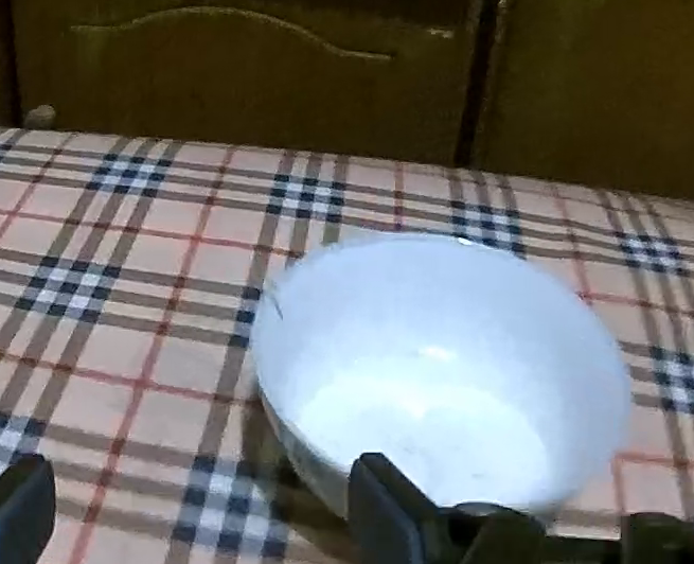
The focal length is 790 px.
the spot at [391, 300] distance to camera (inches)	11.6
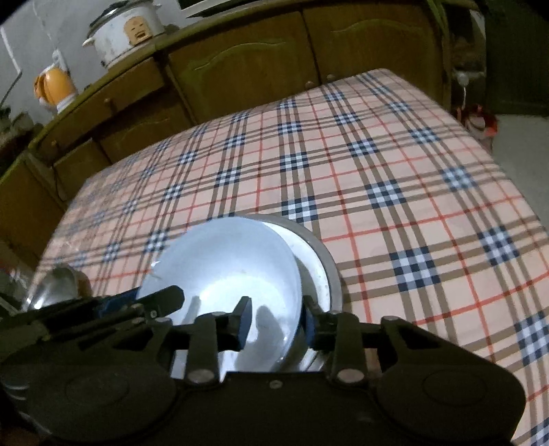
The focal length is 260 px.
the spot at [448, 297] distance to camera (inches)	6.9
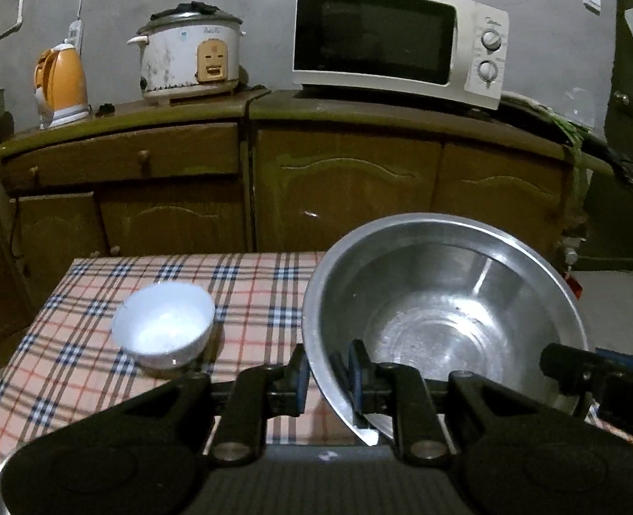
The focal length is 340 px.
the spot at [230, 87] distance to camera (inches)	29.6
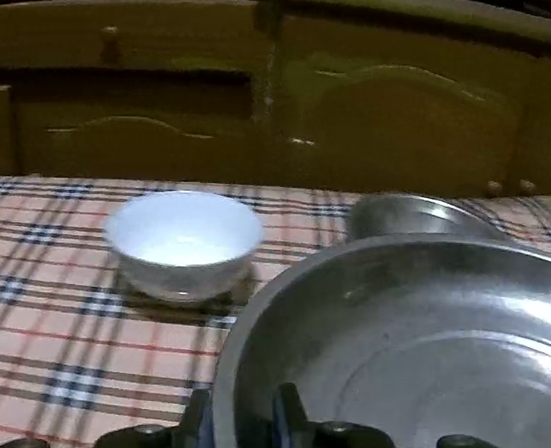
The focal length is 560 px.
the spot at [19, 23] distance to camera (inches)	27.5
